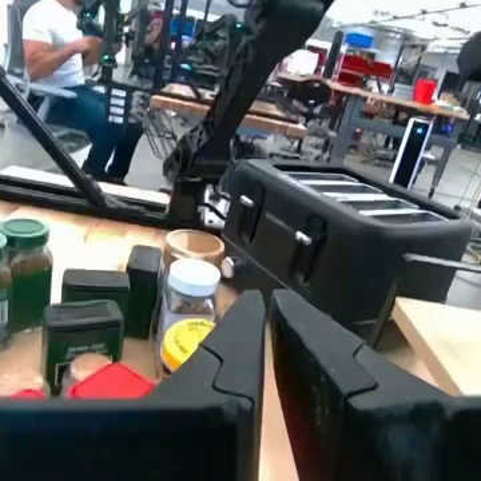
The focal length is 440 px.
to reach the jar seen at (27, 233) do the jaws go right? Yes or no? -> No.
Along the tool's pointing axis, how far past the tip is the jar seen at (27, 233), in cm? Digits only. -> 26.7
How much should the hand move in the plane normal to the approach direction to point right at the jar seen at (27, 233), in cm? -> left by 18.5, down by 7.3
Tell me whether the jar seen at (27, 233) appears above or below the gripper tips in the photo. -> Above.
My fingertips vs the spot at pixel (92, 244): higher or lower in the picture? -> Lower.
